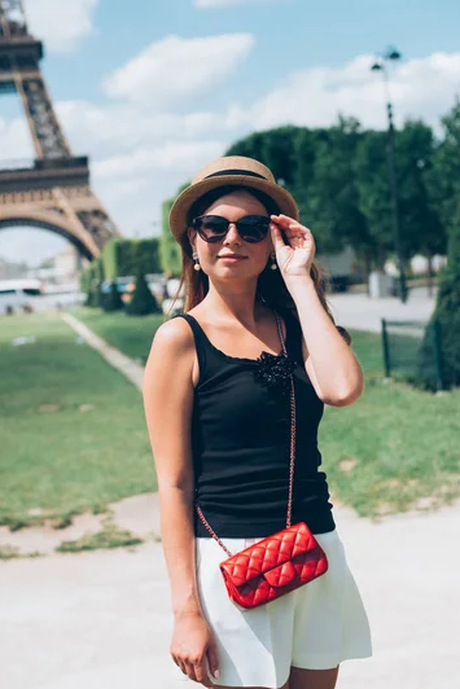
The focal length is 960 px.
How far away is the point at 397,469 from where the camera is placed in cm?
780

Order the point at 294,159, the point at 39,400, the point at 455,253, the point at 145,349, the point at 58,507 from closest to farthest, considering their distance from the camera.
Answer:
the point at 58,507 < the point at 455,253 < the point at 39,400 < the point at 145,349 < the point at 294,159

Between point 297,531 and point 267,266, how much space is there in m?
0.75

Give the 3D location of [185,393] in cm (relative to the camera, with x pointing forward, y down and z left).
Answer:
(223, 11, 10)

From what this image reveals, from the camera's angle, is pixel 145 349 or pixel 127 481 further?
pixel 145 349

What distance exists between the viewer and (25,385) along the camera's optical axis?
56.6ft

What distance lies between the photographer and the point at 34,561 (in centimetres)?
645

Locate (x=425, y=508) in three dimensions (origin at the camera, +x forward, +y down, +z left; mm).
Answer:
(6845, 1168, -1395)

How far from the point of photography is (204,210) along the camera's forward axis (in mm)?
2401

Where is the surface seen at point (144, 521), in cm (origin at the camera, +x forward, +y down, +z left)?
(733, 135, 65)

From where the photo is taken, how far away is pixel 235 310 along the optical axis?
7.83ft

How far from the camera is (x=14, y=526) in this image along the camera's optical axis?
23.9 ft

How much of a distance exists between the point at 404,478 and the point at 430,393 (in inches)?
157

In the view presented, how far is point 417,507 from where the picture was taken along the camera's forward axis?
22.7 ft

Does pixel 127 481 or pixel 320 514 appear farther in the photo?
pixel 127 481

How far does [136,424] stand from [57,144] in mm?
59271

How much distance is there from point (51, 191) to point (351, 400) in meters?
67.1

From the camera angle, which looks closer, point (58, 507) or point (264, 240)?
point (264, 240)

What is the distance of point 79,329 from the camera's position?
124 feet

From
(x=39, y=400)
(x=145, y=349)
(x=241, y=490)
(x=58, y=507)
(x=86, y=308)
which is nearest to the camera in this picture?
(x=241, y=490)

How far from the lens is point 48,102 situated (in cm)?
6836

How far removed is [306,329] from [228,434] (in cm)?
31

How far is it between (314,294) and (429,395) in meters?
9.06
